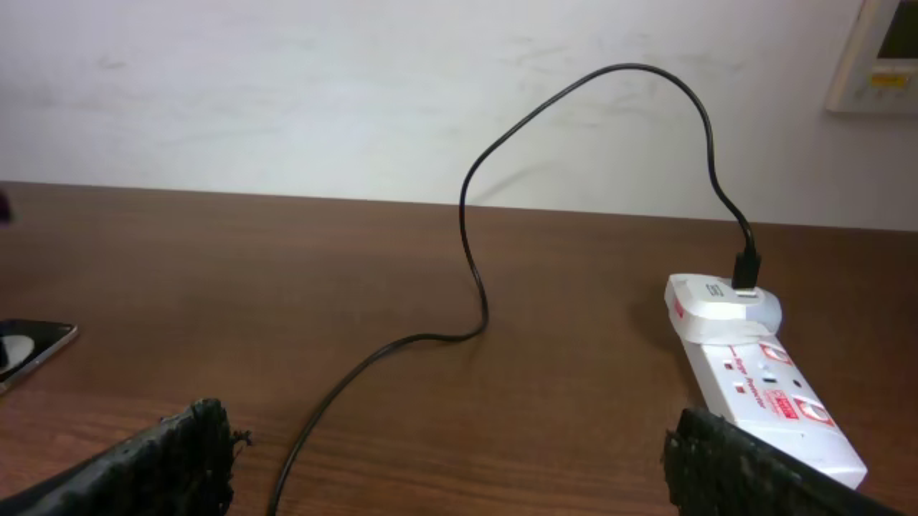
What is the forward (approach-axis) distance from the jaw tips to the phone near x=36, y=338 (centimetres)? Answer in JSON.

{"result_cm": 24.1}

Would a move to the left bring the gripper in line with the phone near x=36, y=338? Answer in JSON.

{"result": true}

